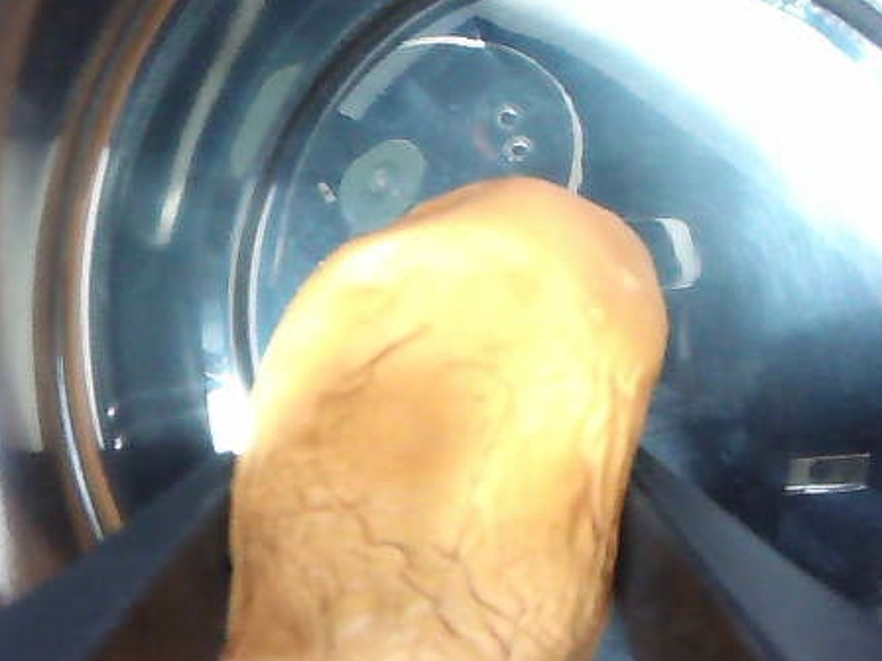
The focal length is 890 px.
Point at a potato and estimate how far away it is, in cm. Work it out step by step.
Location: (457, 374)
Edge pixels: (256, 431), (619, 506)
Size in pixels = √((619 - 256)² + (506 - 431)²) = 371 px
Real size ≈ 4.1 cm
Distance = focal length · real size / size in pixels = 890 · 4.1 / 371 = 9.8 cm
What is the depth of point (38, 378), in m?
0.154
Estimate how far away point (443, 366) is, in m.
0.093
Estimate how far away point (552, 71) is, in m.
0.167
